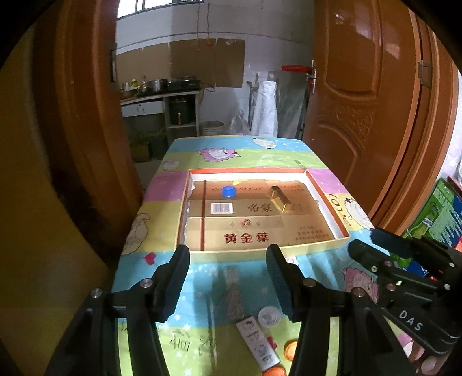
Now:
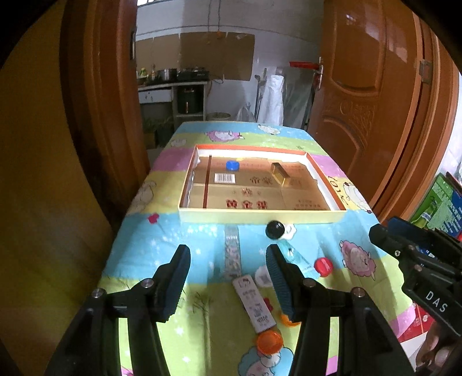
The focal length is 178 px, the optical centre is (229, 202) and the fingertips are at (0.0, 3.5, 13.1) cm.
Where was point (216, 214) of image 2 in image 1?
[214, 255]
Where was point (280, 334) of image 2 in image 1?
[284, 369]
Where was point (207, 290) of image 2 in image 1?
[211, 333]
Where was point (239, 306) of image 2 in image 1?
[244, 348]
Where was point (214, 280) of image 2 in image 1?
[217, 323]
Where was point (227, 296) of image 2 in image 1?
[232, 338]
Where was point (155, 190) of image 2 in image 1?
[149, 225]
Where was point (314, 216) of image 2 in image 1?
[318, 247]
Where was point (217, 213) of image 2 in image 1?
[215, 254]
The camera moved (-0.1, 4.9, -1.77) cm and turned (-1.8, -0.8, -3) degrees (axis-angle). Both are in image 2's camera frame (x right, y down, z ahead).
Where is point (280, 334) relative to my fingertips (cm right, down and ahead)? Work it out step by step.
Same point in image 1: (284, 369)
Lens distortion: too large to triangulate
Depth by eye ~ 15.8 cm
Right of the camera ~ 6.0 cm
Down from the camera ~ 15.4 cm
From the fingertips = (right, down, depth) - fingertips = (6.0, 15.4, 15.8) - (0.0, 3.5, 13.1) = (6.0, 11.9, 2.7) cm
Between the fingers? no
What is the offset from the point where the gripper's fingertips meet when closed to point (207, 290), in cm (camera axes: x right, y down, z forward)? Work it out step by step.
Same point in image 1: (211, 333)
Lens distortion: too large to triangulate
Depth by eye ~ 20.2 cm
Right of the camera ~ -2.7 cm
Down from the camera ~ 11.0 cm
From the fingertips = (right, down, depth) - fingertips = (-2.7, 11.0, 20.2) - (0.0, 3.5, 13.1) = (-2.7, 7.5, 7.1) cm
Between the fingers? no
